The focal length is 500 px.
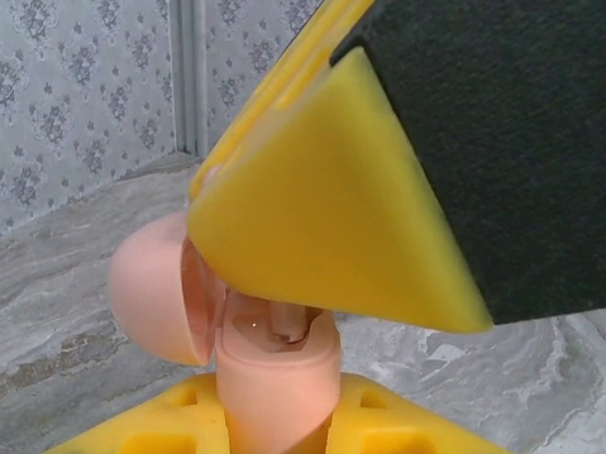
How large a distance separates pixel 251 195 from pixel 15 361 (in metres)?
0.44

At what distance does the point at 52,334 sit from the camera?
1.432 feet

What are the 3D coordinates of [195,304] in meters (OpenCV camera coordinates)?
(-0.018, 0.013, 0.081)

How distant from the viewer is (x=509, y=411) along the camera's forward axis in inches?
16.18

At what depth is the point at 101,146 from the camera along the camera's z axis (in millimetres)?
702

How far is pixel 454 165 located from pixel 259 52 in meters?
0.75

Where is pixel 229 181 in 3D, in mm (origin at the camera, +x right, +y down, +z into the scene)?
(-9, -6, 63)

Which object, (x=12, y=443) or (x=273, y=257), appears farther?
(x=12, y=443)

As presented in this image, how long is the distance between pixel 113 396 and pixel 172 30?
58.6 cm

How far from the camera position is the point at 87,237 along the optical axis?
22.73 inches

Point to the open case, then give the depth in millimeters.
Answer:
[263,374], 71 millimeters

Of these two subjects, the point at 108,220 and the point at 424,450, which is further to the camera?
the point at 108,220

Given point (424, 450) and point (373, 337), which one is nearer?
point (424, 450)

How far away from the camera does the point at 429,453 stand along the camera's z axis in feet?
0.22

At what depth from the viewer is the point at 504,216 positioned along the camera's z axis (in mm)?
53

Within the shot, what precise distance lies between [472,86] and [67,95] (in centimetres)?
68.2

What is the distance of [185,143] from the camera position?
0.86 m

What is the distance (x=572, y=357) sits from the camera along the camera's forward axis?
47.3 centimetres

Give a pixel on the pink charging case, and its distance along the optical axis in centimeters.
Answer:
(276,407), 7.2 centimeters
